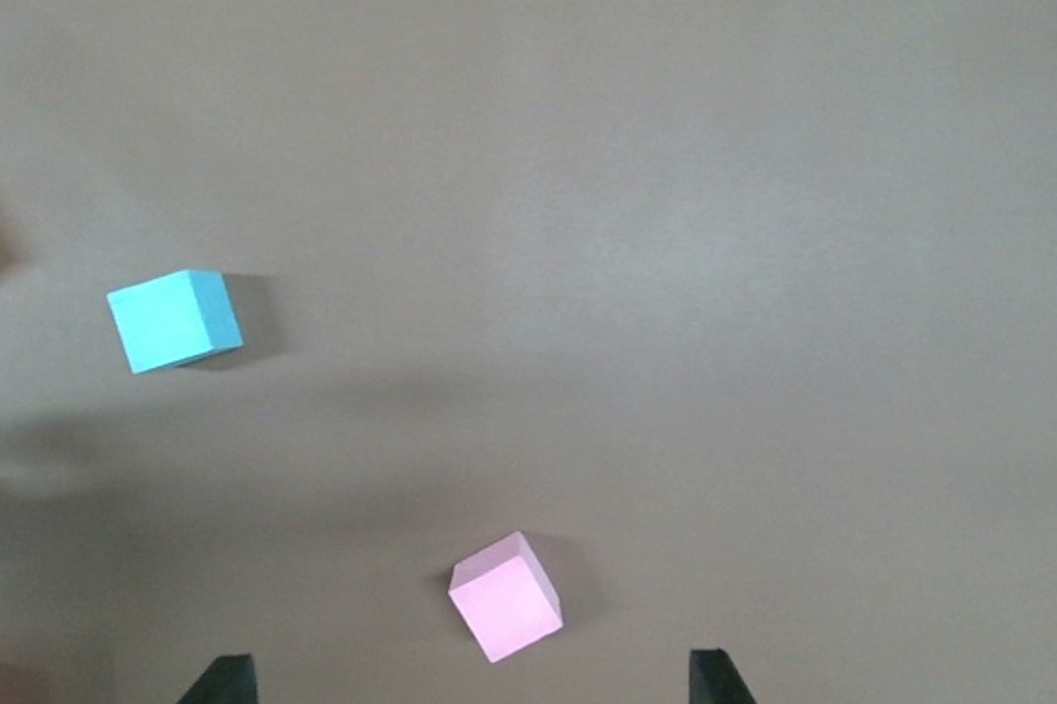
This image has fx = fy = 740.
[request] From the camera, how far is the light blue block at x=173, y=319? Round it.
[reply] 51 cm
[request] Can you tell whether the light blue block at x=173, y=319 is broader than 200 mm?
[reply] no
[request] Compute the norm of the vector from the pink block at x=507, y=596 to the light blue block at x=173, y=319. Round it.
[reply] 30 cm
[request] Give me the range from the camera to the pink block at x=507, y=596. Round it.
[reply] 52 cm
